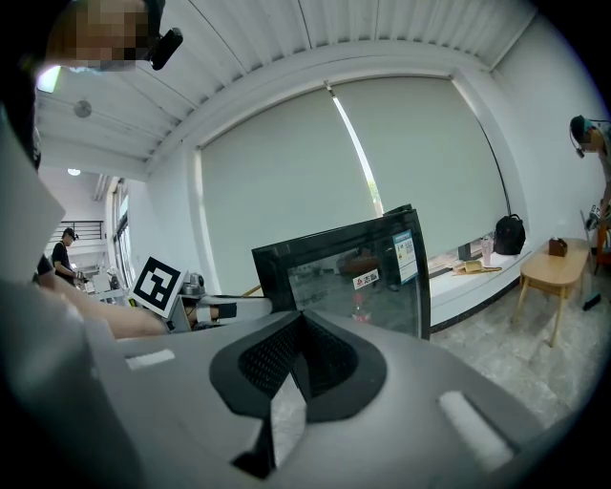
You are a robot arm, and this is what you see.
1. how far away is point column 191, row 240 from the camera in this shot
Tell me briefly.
Close to 1.29 m.
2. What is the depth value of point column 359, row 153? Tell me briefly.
Its depth is about 1.07 m.
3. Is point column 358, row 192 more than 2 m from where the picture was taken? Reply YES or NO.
NO.
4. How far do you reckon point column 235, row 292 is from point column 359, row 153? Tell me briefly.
Best guess: 1.78 m.
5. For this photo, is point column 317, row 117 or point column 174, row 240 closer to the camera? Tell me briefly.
Should be point column 317, row 117.
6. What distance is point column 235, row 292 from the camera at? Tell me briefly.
Approximately 1.38 m.
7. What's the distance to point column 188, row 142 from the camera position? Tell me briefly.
Around 1.31 m.
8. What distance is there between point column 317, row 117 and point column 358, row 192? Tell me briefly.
approx 0.84 m
